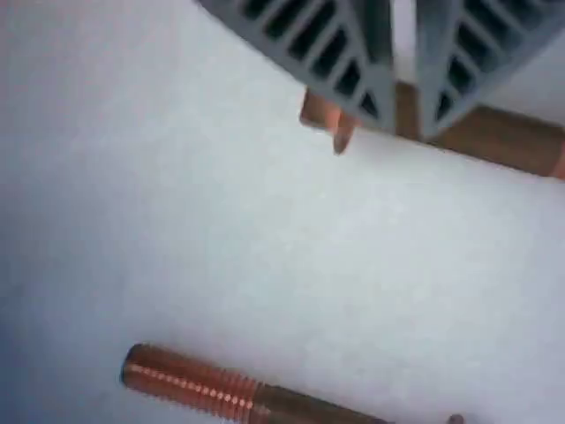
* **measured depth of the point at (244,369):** 15.4 cm.
